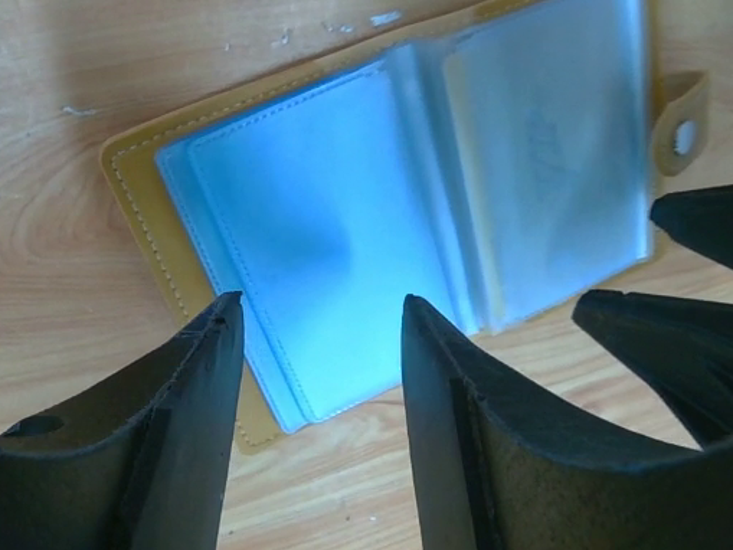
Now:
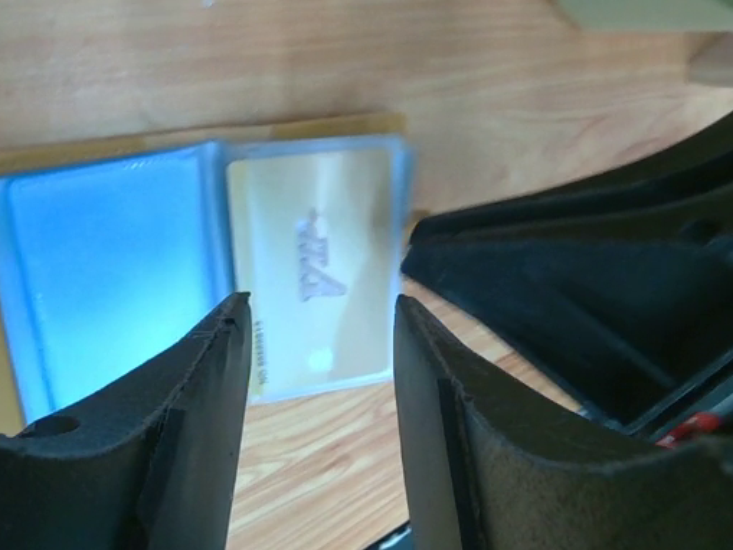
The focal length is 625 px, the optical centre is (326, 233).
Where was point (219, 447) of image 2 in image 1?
on the gripper
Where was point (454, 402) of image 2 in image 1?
on the gripper
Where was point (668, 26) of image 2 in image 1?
out of view
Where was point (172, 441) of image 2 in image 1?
on the gripper
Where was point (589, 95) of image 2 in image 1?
out of view
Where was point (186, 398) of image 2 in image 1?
on the gripper
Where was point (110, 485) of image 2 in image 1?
on the gripper
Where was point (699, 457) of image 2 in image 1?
on the gripper
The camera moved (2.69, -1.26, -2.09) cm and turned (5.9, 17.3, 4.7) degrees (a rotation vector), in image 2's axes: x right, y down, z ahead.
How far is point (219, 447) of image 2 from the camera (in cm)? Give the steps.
Same point in image 1: it moves with the camera, so can't triangulate
Depth by eye ≈ 10.2 cm
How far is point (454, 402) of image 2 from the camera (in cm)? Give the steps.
Same point in image 1: it moves with the camera, so can't triangulate
Depth by eye ≈ 8.5 cm
